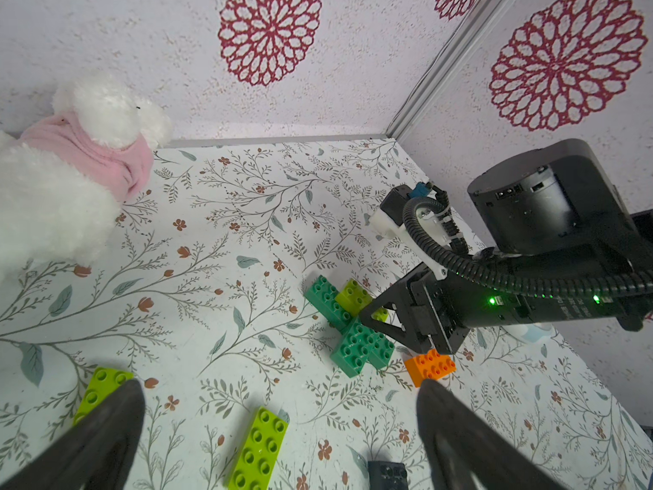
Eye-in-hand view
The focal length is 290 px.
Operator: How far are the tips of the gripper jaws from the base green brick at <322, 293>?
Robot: 11.4 in
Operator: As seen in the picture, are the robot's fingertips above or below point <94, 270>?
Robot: Below
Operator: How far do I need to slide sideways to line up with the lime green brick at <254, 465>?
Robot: Left by 1.0 in
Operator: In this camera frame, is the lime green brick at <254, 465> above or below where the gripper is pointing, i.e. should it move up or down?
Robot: Down
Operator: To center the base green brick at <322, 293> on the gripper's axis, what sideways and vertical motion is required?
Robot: Right by 2.0 in, then down by 6.0 in
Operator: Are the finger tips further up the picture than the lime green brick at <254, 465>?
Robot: Yep
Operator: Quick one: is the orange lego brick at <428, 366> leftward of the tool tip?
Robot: Nope
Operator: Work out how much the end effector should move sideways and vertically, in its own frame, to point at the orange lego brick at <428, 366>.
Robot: Right by 7.4 in, then down by 9.0 in
